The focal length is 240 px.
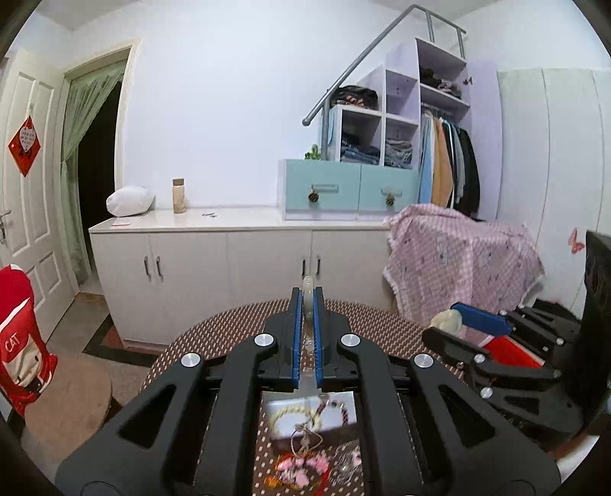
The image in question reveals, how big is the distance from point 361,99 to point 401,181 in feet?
1.579

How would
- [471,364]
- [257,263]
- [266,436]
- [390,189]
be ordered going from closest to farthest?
[471,364], [266,436], [257,263], [390,189]

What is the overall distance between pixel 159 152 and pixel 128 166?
262mm

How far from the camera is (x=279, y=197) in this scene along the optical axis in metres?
1.261

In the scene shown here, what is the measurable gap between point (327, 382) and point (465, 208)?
4.921 feet

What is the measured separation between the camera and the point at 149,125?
113.4cm

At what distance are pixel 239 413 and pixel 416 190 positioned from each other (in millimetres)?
1334

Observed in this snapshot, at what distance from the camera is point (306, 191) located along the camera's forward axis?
1.089 metres

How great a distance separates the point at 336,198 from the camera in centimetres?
113.3

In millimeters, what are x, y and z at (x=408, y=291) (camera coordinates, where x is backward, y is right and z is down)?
(-1079, 505, 276)

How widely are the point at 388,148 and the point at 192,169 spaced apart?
1.144 meters

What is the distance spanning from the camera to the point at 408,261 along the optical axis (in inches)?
42.93

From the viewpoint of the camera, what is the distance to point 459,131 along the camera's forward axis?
3.734 ft

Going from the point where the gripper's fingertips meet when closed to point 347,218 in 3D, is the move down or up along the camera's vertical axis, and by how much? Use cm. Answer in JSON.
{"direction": "up", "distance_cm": 12.3}

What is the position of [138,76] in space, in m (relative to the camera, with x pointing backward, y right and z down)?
(-1.003, -1.137, -1.077)

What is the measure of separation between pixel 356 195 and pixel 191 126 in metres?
1.059

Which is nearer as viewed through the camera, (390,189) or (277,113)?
(390,189)

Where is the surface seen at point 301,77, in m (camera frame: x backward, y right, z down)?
(-1.247, -0.036, -0.996)

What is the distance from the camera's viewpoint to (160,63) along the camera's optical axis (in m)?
1.019

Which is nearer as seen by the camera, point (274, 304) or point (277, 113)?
point (274, 304)

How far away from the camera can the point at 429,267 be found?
93.9 centimetres

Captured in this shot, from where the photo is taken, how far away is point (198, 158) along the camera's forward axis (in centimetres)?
126.8

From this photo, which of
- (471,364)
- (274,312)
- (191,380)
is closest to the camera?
(191,380)

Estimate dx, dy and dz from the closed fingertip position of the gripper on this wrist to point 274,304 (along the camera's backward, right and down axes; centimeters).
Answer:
(-41.0, -7.7, 12.8)

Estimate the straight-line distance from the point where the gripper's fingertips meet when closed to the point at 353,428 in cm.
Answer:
20.0

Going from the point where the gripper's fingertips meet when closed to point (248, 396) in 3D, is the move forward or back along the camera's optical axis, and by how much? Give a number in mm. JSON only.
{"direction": "back", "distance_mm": 81}

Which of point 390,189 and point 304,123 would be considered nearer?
point 304,123
